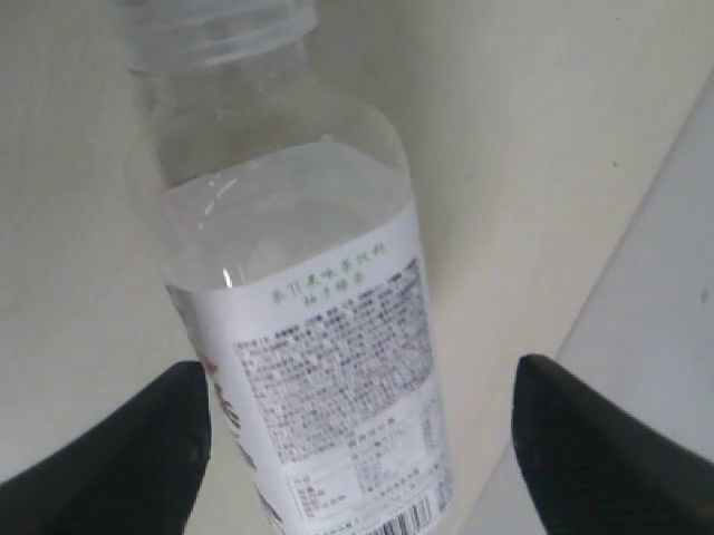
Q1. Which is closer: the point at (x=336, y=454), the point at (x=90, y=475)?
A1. The point at (x=90, y=475) sits closer.

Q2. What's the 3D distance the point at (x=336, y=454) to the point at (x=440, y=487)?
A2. approx 46 mm

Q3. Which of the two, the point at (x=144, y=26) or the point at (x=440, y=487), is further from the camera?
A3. The point at (x=440, y=487) is deeper.

